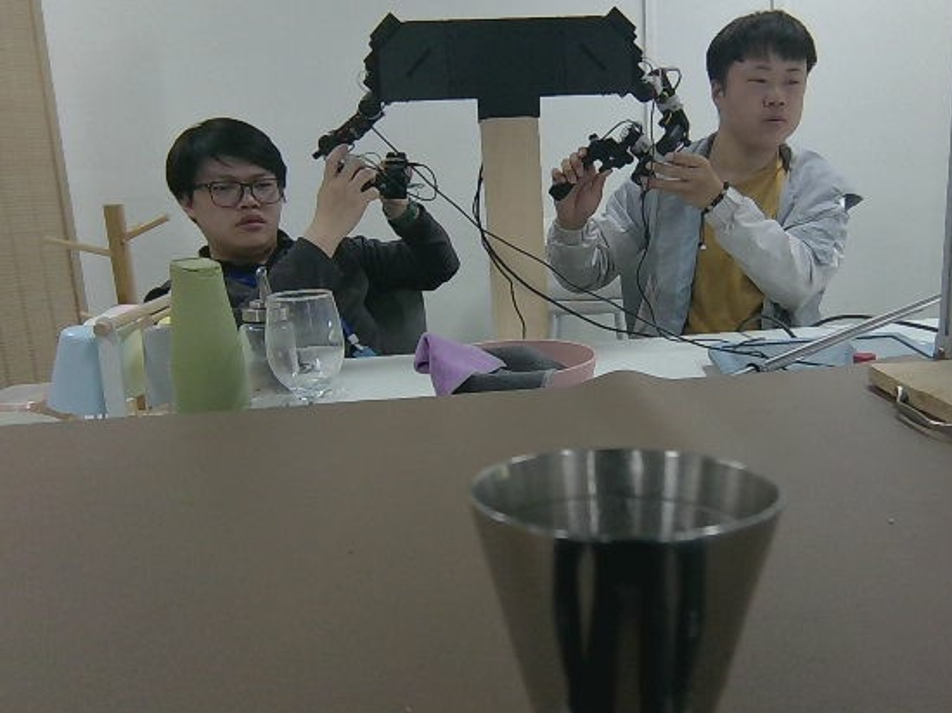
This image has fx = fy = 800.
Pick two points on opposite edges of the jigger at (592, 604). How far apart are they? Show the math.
Real span ~ 5.0 cm
Opposite edges: (501, 604), (746, 604)
Apparent span = 746 - 501 = 245 px
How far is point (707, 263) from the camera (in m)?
1.659
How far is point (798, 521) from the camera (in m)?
0.456
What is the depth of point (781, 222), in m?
1.586
